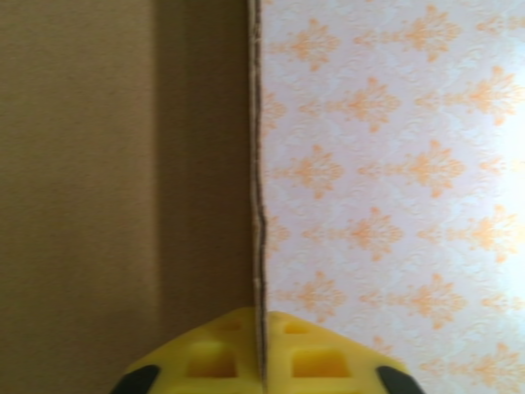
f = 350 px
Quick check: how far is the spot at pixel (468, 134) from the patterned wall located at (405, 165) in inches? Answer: 2.8 inches.
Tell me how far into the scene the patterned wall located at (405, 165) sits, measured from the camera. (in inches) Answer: 14.6 inches.
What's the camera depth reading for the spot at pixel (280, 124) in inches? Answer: 15.7 inches.
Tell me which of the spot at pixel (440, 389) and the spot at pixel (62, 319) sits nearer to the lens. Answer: The spot at pixel (62, 319).
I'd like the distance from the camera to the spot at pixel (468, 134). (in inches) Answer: 14.1 inches.
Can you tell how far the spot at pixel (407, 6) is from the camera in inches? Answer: 14.5 inches.
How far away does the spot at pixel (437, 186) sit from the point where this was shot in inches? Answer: 14.4 inches.
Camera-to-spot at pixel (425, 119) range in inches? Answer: 14.4 inches.
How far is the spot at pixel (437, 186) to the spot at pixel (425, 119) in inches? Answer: 2.8 inches.
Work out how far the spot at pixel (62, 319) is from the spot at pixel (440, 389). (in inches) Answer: 15.8 inches.
